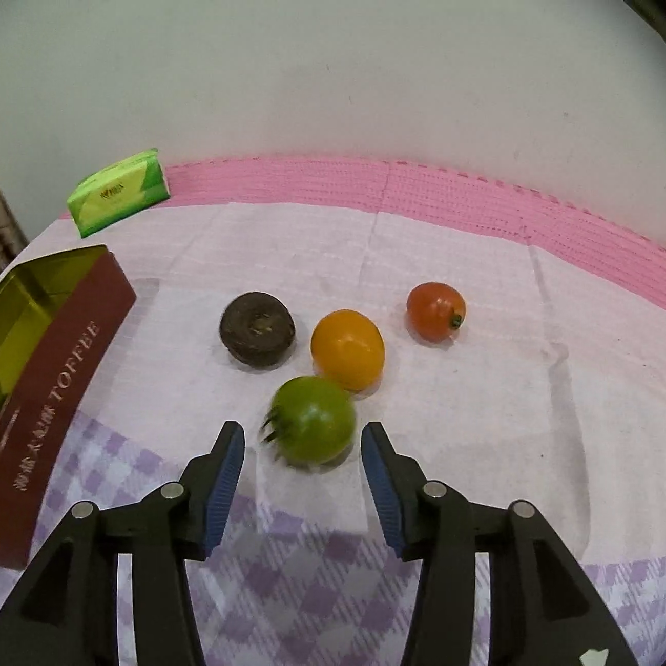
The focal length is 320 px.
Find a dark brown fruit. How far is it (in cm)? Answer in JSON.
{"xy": [257, 328], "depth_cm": 15.8}
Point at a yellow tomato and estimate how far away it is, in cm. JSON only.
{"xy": [347, 348], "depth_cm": 13.8}
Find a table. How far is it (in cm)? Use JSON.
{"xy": [457, 246], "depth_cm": 22.0}
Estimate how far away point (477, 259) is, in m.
0.207
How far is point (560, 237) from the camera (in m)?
0.220
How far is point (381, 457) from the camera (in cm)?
9.1
